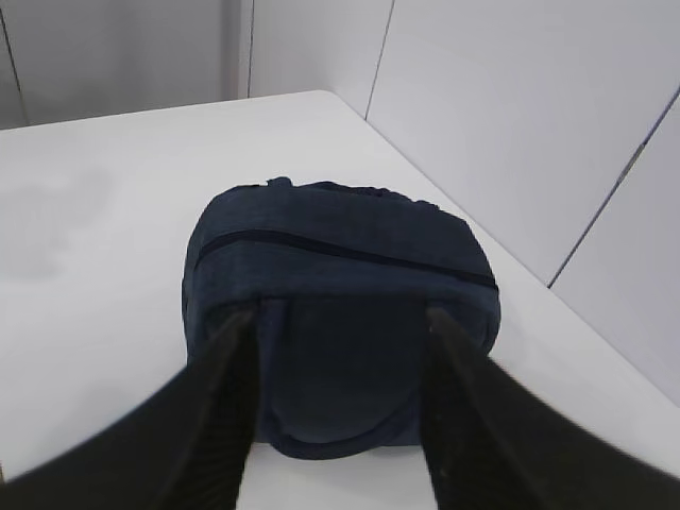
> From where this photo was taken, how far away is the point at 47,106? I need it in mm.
1147
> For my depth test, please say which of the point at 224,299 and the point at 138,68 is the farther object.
point at 138,68
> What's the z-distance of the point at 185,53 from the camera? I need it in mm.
1214
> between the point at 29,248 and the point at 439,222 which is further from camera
point at 29,248
